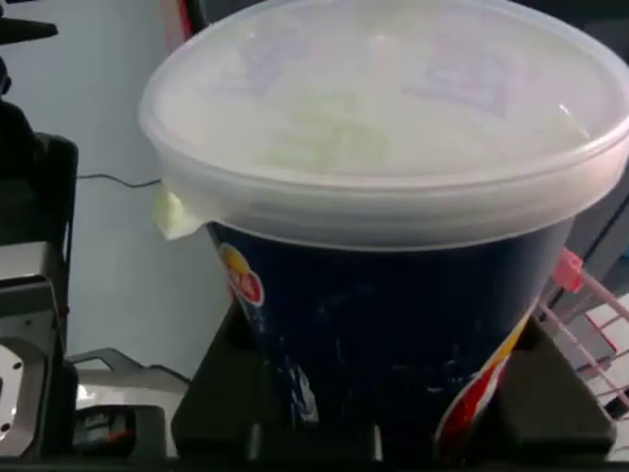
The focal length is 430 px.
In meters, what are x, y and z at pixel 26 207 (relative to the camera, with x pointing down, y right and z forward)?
(-0.034, -0.344, 0.523)

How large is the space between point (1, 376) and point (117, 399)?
0.380m

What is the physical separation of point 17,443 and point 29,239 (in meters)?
0.223

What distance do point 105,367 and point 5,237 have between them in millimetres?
400

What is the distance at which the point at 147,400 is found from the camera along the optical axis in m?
0.758

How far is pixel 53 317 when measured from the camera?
0.475 metres

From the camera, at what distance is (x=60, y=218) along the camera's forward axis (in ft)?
1.730

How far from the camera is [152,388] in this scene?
774mm

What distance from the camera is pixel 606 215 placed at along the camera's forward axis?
1.187ft

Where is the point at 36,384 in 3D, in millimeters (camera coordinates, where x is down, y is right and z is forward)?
(143, -268, 420)

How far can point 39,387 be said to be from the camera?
0.420 metres

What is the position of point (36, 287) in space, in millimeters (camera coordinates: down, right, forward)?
(56, -299, 470)

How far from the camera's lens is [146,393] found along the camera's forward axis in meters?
0.764

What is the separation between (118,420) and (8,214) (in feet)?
1.316

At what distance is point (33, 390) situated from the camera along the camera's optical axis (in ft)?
1.369

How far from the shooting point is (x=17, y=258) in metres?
0.472
